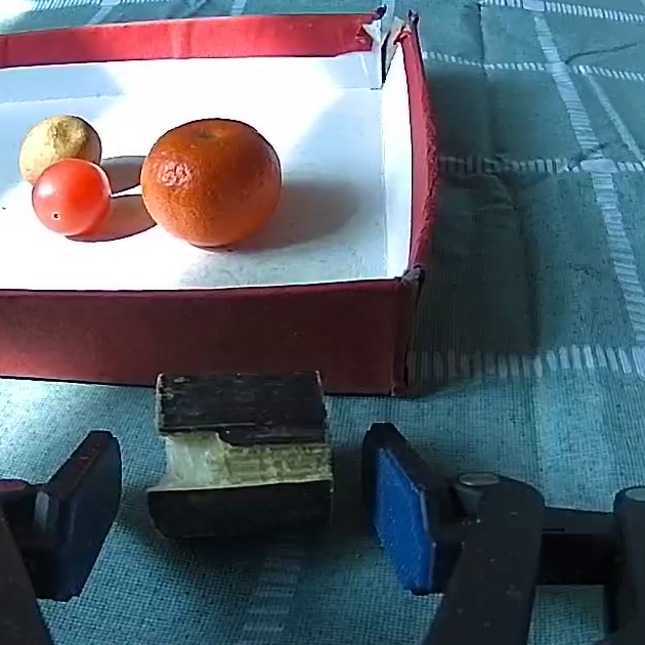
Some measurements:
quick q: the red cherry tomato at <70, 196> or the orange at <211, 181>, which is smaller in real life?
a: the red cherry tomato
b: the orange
a: the red cherry tomato
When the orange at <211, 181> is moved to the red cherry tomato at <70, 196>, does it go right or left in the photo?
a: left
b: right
a: left
